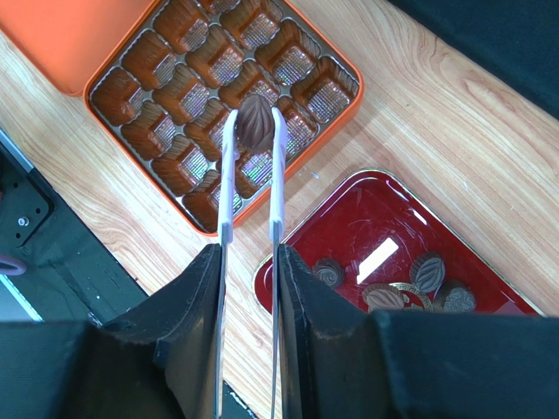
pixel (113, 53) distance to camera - 31.4 centimetres.
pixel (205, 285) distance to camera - 10.0 centimetres.
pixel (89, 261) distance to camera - 39.4 centimetres.
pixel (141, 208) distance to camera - 38.2 centimetres.
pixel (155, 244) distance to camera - 38.3 centimetres.
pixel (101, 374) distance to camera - 4.0 centimetres.
